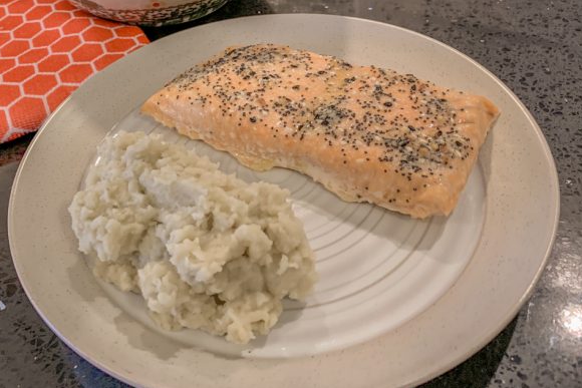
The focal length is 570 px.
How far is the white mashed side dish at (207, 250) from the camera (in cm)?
23.5
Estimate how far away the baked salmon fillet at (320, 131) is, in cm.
31.0
